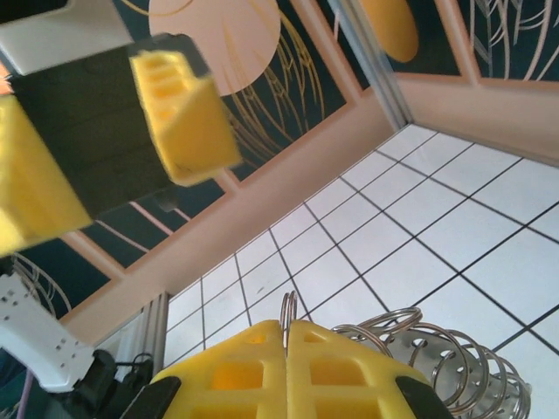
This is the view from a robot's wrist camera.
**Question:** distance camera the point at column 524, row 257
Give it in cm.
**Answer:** 39.9 centimeters

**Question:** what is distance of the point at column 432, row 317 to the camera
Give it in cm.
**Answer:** 41.1 centimeters

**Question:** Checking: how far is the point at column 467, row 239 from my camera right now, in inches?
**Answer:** 18.2 inches

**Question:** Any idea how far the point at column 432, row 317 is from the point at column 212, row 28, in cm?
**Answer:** 63.9 centimeters

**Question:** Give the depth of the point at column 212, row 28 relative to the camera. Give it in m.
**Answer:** 0.675 meters

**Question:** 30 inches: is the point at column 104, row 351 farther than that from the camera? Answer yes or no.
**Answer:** no

